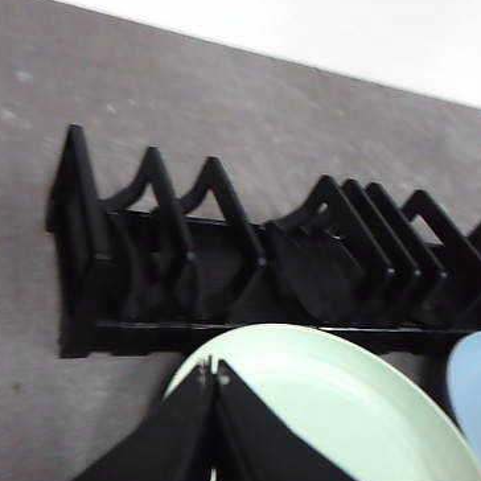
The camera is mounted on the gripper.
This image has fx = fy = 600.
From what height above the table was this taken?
About 27.3 centimeters.
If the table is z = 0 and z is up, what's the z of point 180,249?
About 7.0 centimeters.
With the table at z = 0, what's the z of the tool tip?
About 17.3 centimeters.
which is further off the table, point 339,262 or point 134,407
Point 339,262.
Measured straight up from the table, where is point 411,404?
About 1.8 centimeters.
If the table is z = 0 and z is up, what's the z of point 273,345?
About 1.9 centimeters.
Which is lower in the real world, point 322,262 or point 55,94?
Point 55,94.
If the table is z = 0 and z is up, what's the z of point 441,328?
About 2.1 centimeters.
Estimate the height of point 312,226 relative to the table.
About 3.4 centimeters.
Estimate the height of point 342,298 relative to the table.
About 2.8 centimeters.
